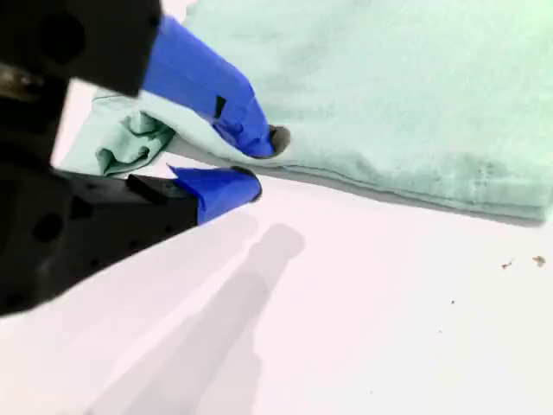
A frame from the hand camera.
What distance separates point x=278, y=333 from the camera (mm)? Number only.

118

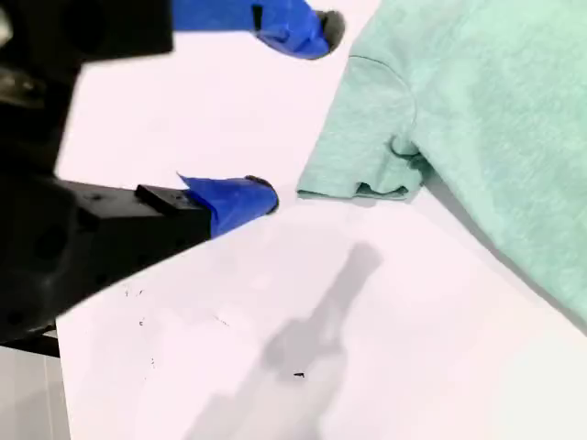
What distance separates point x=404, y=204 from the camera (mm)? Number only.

172

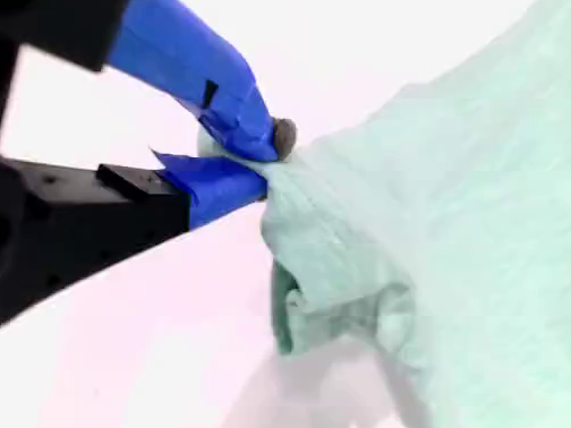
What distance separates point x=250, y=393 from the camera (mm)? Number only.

182

